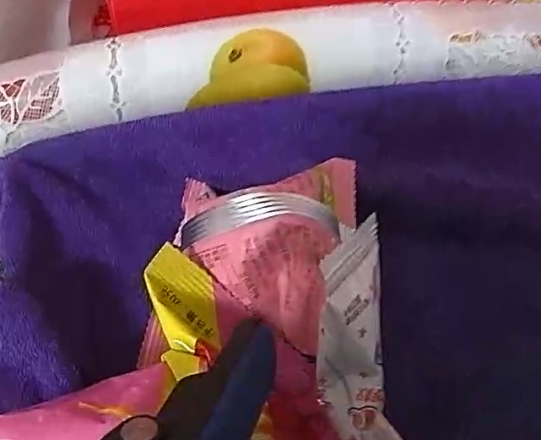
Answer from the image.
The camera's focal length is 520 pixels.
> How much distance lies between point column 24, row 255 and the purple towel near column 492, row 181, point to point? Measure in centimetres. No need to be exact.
about 20cm
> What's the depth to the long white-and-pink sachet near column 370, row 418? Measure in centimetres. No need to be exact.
about 13cm
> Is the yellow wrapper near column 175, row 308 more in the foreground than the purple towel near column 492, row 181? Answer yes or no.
yes
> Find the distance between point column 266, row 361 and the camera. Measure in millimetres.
about 111mm
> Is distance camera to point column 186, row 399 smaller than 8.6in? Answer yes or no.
yes
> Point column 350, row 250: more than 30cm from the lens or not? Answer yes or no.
no
